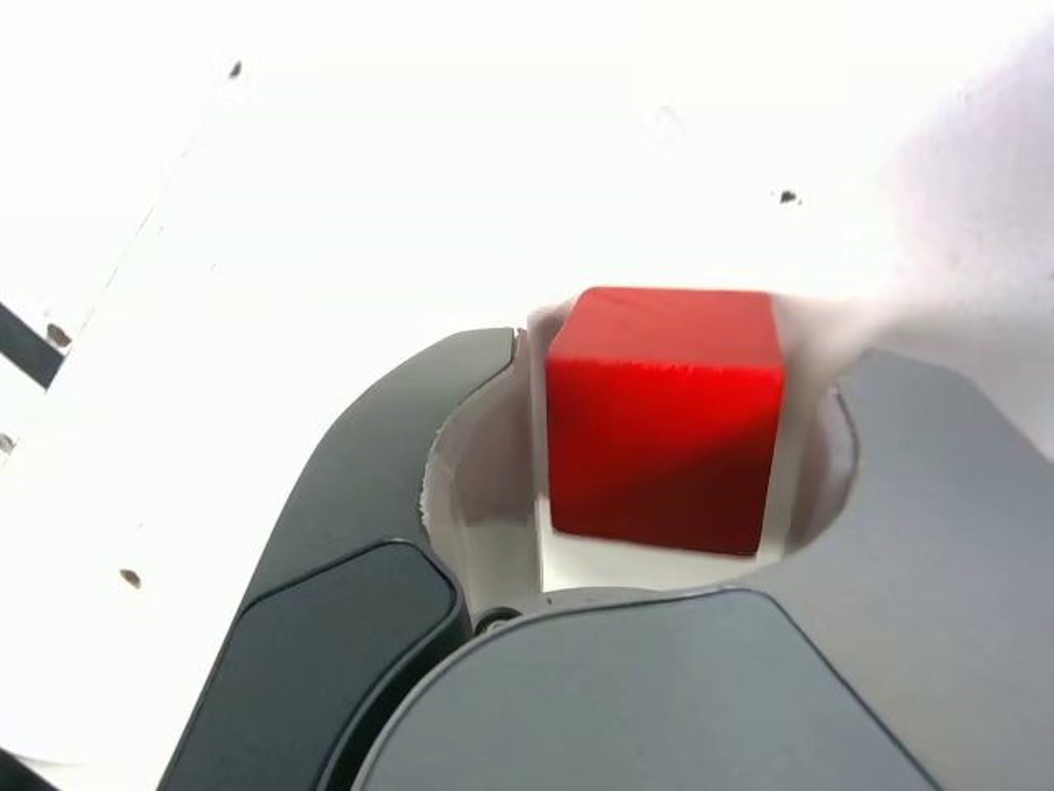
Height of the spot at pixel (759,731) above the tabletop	104 mm
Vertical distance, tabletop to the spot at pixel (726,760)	107 mm
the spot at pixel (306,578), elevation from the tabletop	95 mm
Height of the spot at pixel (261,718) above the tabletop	110 mm
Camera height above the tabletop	140 mm
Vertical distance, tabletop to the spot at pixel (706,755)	107 mm
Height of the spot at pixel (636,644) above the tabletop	98 mm
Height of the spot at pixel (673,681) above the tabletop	101 mm
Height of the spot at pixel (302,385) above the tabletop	0 mm
